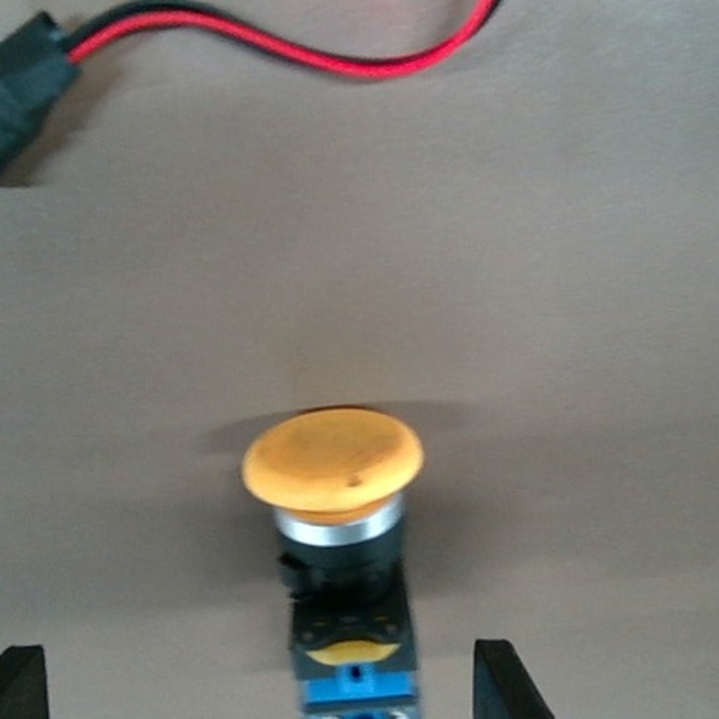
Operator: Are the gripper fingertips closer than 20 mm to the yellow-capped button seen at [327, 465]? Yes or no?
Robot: No
